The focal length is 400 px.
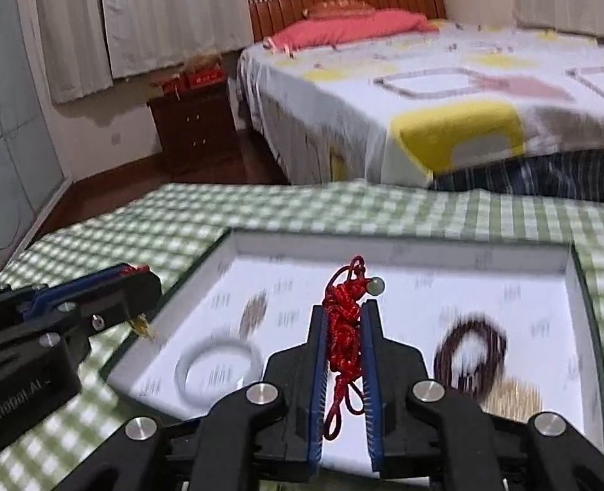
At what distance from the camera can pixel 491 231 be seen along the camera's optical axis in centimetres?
39.7

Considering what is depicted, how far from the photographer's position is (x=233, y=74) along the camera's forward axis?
2302mm

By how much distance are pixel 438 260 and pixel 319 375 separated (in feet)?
0.876

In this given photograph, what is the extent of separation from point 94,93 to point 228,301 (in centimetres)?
242.9

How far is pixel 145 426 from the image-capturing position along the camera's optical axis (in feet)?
0.224

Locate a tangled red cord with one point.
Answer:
[345, 331]

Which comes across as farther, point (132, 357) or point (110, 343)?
point (110, 343)

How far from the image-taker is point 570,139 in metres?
0.545

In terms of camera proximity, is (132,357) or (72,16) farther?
(72,16)

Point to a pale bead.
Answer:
(377, 287)

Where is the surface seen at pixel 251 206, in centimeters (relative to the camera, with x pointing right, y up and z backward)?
(-6.5, 5.0, -50.9)

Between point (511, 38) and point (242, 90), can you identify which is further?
point (242, 90)

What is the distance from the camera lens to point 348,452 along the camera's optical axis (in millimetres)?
212

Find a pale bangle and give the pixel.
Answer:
[214,360]

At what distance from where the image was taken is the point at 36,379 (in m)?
0.086

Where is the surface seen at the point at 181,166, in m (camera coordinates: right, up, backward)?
(-0.714, 0.451, -2.203)

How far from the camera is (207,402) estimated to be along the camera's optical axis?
10.32 inches

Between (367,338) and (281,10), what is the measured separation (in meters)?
2.559

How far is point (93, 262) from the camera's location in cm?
47.6

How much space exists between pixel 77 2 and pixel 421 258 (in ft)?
8.363

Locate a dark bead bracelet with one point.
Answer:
(467, 352)
